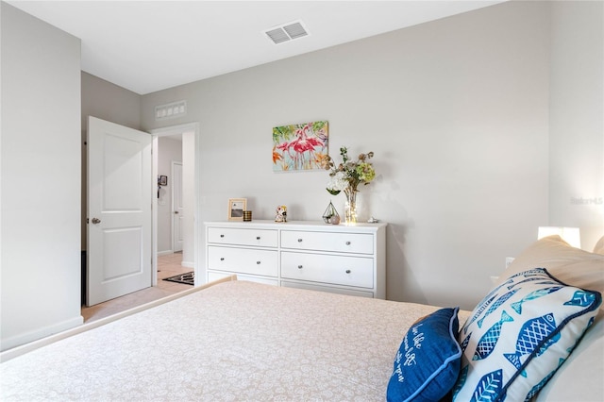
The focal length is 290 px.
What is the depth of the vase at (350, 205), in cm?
265.8
